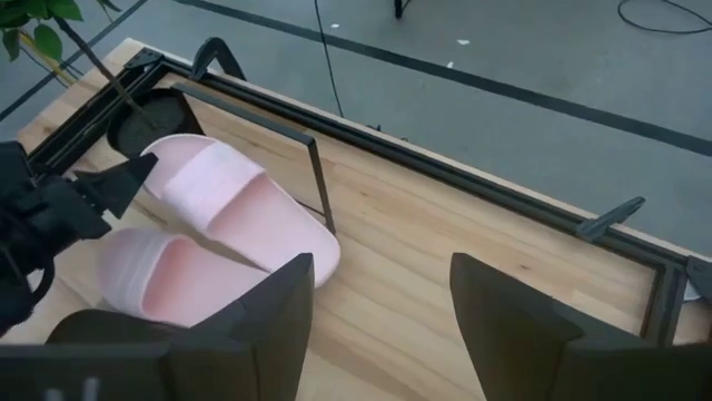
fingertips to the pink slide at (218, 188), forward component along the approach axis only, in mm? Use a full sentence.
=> Counting only the direction the gripper points, the pink slide at (218, 188) is ahead of the jaw tips by 294 mm.
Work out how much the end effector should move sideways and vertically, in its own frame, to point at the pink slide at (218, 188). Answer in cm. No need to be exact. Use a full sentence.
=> In the gripper frame, pointing the fingers straight at the pink slide at (218, 188) calls for a shift of 16 cm to the left and 7 cm down.
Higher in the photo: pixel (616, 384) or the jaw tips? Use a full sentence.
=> In the photo, the jaw tips appear higher than pixel (616, 384).
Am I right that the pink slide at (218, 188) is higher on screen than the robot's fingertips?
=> Yes.
